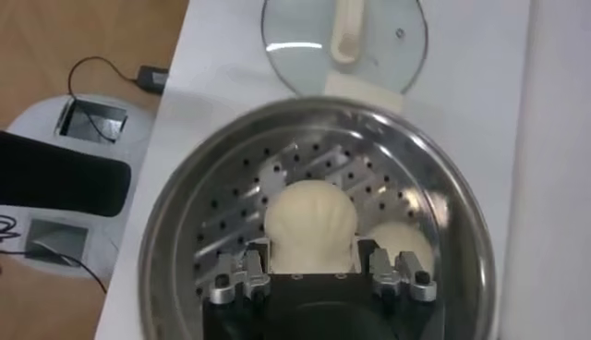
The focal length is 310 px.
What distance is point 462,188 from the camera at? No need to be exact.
approximately 0.26 m

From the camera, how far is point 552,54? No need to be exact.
approximately 0.50 m

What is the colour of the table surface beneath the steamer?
White.

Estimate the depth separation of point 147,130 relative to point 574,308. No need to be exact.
approximately 0.50 m

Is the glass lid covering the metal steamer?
No, it is beside it.

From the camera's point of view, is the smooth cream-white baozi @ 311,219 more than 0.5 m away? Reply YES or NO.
NO

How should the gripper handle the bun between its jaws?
Grip its sides gently to avoid squashing it.

